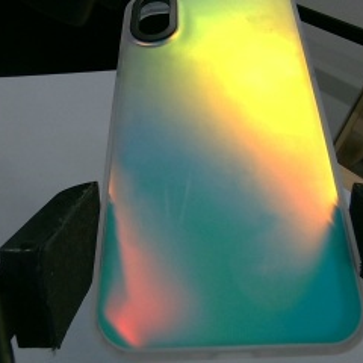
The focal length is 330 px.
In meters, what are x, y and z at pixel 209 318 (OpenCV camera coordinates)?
(0.007, 0.035, 0.084)

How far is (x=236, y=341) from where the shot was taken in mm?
82

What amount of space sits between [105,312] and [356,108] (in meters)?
1.481

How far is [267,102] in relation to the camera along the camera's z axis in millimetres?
109

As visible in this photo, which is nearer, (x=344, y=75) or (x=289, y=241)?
(x=289, y=241)

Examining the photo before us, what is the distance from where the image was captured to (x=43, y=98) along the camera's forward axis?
1.371 feet

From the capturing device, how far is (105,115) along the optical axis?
418 mm

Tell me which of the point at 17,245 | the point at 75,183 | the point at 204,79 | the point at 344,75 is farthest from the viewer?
the point at 344,75

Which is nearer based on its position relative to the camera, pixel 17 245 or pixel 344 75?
pixel 17 245

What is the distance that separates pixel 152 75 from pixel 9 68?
1.049 metres

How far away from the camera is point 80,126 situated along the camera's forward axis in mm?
387

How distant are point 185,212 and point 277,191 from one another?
0.027 meters

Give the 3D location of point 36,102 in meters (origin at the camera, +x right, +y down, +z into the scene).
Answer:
(-0.176, -0.097, 0.408)

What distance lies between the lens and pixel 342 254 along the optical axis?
8.6 cm

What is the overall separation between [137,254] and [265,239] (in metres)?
0.036

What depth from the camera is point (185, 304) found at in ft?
0.280

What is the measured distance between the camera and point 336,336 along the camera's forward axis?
8.0 centimetres

